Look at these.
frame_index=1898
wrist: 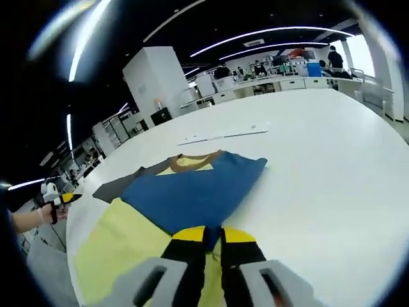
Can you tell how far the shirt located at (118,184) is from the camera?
37.8 cm.
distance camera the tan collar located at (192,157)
Approximately 31.6 cm.
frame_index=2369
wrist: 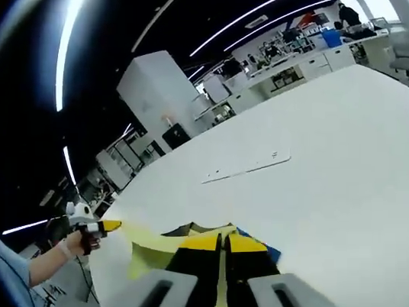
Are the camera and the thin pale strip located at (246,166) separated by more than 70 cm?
No.
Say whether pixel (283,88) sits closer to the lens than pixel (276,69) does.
No.
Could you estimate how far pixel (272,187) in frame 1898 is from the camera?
Its depth is about 16.4 cm.
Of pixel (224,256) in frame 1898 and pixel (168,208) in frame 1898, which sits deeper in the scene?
Pixel (168,208) in frame 1898 is more distant.
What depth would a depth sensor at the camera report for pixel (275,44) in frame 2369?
Depth: 417.2 cm.
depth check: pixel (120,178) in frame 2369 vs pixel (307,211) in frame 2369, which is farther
It would be pixel (120,178) in frame 2369.
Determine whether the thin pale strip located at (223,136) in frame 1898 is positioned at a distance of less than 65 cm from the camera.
Yes.
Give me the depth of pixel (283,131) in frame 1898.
About 27.5 cm from the camera.
